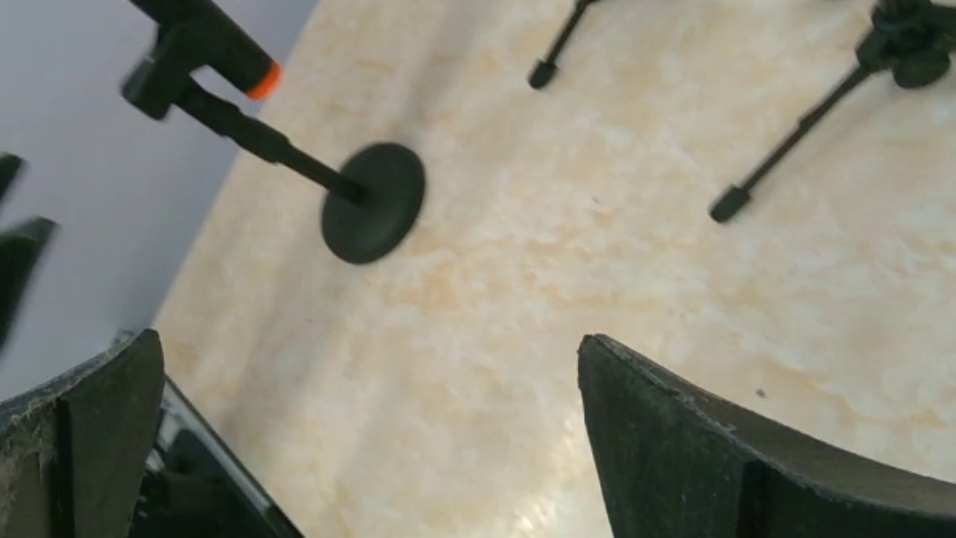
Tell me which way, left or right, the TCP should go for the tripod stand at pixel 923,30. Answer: right
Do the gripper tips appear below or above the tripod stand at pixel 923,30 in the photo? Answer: below
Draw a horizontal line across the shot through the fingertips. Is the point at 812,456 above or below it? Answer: below
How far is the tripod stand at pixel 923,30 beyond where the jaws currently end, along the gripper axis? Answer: 20 cm
